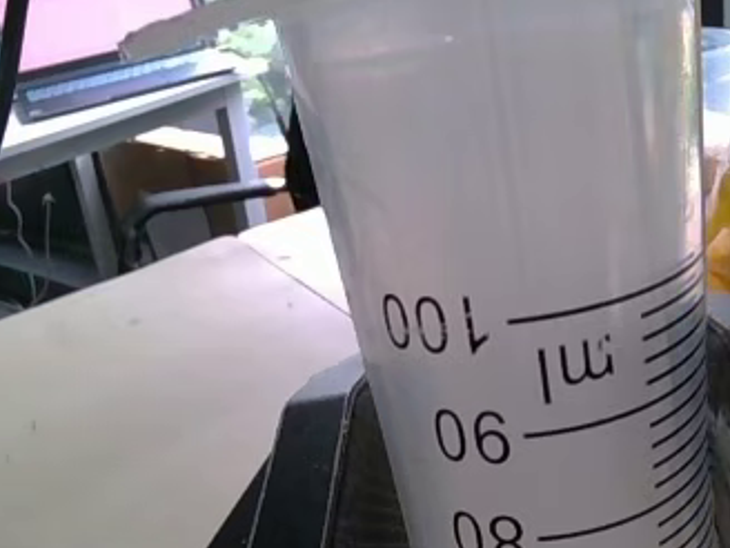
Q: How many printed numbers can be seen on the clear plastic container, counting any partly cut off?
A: There are three printed numbers on the container.
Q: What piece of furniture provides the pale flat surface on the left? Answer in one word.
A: Table
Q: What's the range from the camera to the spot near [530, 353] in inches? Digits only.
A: 3
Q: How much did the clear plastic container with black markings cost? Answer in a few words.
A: Can't tell from the photo
